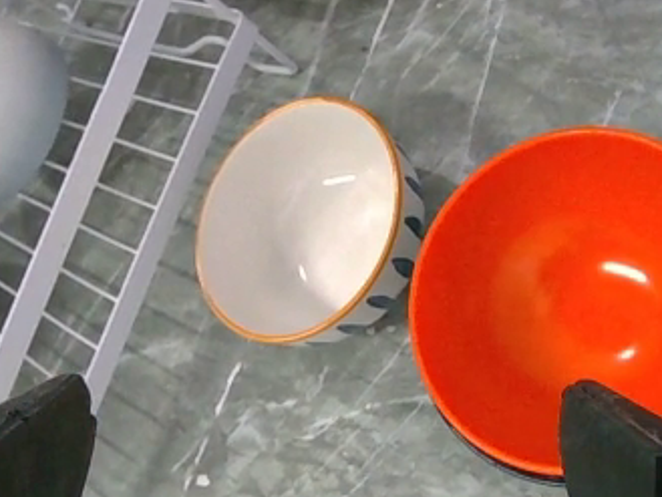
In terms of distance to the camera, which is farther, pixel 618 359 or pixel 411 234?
pixel 411 234

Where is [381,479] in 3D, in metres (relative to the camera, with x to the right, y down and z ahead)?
(0.022, 0.103, 0.345)

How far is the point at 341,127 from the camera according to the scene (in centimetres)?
36.4

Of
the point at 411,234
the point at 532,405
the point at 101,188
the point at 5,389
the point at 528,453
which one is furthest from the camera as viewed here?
the point at 101,188

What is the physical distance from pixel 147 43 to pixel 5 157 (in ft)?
0.416

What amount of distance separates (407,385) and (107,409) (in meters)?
0.201

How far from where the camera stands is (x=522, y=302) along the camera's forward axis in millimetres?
288

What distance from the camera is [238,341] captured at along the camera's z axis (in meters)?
0.418

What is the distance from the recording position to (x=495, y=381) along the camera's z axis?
0.277m

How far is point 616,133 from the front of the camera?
9.97 inches

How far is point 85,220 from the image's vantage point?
1.721 ft

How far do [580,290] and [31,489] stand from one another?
0.700 feet

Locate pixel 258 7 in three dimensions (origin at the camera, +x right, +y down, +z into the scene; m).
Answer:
(-0.043, -0.144, 0.485)

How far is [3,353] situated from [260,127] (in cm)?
15.4

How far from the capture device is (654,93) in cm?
32.5

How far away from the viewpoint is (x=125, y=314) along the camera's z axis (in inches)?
15.65

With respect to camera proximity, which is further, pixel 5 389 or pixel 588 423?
pixel 5 389

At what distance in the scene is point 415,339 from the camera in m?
0.279

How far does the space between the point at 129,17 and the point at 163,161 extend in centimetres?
13.1

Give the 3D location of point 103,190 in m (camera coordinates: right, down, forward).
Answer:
(-0.147, -0.037, 0.522)

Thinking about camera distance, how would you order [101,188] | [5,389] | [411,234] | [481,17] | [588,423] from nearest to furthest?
[588,423], [411,234], [5,389], [481,17], [101,188]

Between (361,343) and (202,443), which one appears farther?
(202,443)

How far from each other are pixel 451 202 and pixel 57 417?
0.184 m
